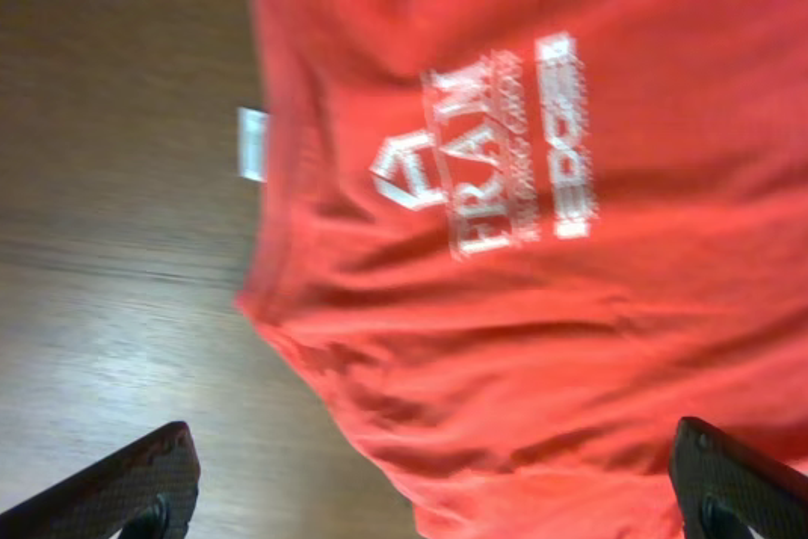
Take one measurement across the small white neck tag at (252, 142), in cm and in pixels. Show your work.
Real size ≈ 3.4 cm
Endpoints: (252, 109), (252, 180)
Size in the image = 180 − 109 = 71 px
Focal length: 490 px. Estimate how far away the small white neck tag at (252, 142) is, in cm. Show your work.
Depth = focal length × real size / size in the image = 490 × 3.4 / 71 = 23.5 cm
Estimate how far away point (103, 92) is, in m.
0.235
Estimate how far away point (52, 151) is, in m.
0.248
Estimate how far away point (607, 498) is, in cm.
31.9
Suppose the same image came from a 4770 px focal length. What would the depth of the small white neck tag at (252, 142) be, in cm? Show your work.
Depth = focal length × real size / size in the image = 4770 × 3.4 / 71 = 228.4 cm
